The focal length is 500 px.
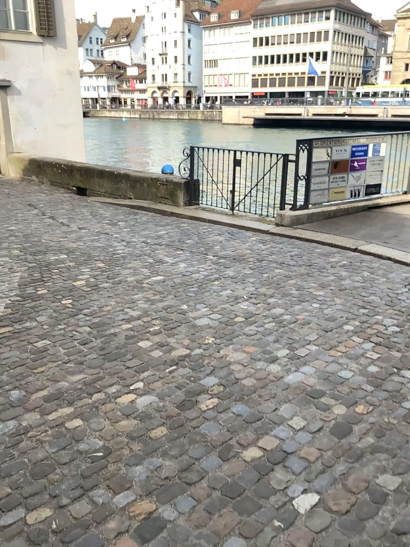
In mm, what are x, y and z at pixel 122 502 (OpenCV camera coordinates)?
(-322, 891, 1930)

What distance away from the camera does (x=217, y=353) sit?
3.17 meters

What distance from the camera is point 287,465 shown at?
2154 millimetres

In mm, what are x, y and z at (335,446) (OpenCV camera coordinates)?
(600, 794, 2280)

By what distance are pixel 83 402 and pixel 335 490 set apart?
133 cm

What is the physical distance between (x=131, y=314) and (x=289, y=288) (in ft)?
4.75

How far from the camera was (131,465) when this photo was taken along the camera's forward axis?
84.2 inches

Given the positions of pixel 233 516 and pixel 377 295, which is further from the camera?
pixel 377 295

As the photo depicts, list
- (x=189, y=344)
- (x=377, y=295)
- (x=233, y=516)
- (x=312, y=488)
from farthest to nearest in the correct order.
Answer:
(x=377, y=295)
(x=189, y=344)
(x=312, y=488)
(x=233, y=516)

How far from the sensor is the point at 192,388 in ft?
9.06

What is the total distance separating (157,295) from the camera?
419 centimetres

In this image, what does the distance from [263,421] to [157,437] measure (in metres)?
0.54

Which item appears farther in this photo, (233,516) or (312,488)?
(312,488)

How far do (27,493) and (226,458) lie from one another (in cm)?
84

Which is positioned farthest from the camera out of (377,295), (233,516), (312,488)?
(377,295)

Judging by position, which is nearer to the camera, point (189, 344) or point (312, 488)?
point (312, 488)

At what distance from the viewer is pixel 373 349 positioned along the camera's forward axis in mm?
3255

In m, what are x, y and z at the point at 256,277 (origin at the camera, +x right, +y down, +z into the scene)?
(0.49, 0.04, 4.69)

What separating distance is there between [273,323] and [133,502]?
1.95 metres

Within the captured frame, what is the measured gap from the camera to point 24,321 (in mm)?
3642

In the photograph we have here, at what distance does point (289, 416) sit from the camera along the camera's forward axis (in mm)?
2510

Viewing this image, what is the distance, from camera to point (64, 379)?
284cm

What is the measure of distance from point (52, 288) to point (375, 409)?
2.89 m
